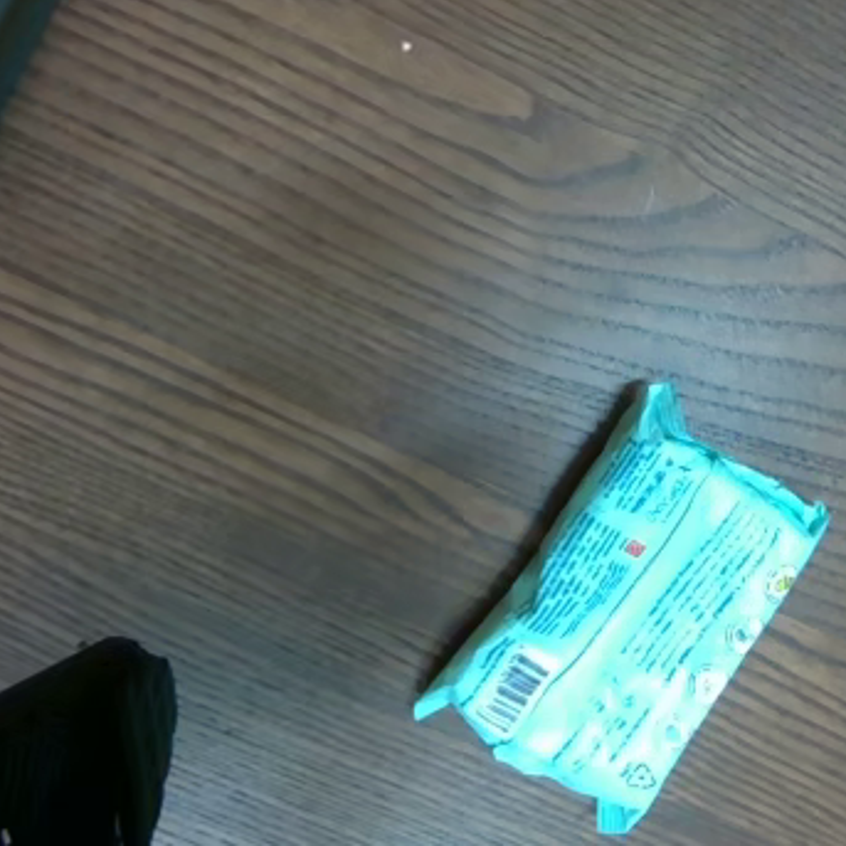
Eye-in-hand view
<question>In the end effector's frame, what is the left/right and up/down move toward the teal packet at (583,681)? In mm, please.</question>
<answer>Right: 12 millimetres, down: 113 millimetres.</answer>
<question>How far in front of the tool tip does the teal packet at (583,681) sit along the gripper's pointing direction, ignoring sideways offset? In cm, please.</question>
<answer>About 11.3 centimetres.</answer>
